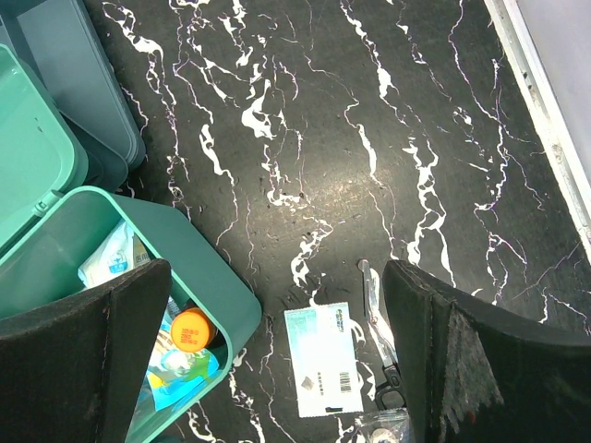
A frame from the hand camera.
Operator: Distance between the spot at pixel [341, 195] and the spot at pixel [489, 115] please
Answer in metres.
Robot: About 0.153 metres apart.
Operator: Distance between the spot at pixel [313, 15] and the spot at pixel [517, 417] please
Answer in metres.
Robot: About 0.369 metres apart.
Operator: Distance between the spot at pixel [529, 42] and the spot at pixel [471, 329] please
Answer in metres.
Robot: About 0.363 metres apart.
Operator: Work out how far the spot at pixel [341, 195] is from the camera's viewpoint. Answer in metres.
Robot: About 0.341 metres.
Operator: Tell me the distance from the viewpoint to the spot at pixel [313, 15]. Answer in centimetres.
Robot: About 34.8 centimetres.
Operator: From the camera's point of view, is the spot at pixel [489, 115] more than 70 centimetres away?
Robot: No.
